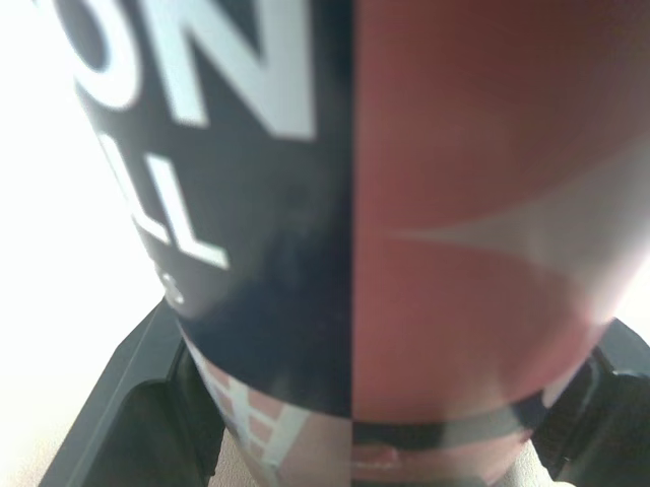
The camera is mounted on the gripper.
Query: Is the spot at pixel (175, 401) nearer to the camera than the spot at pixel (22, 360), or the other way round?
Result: spot at pixel (175, 401)
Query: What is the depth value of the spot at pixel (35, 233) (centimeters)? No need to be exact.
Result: 14
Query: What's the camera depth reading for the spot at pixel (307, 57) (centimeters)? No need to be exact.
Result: 3
